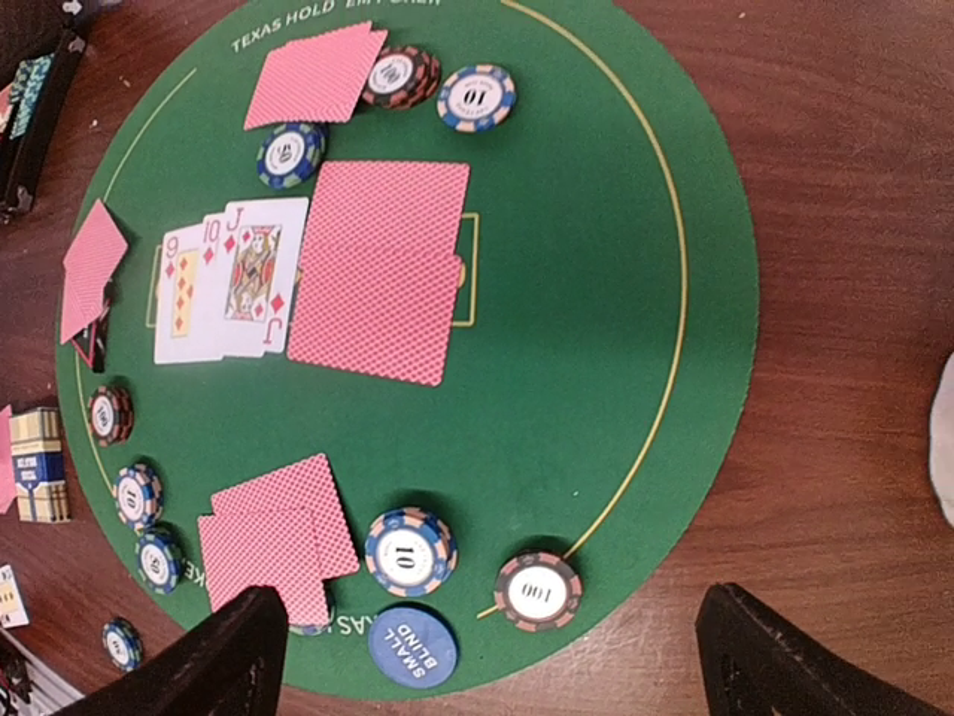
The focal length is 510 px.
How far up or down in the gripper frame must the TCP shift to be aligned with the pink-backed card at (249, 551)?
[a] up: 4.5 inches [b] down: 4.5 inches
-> [b]
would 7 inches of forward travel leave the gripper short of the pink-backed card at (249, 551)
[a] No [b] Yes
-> [a]
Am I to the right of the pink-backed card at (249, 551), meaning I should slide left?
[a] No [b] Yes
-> [b]
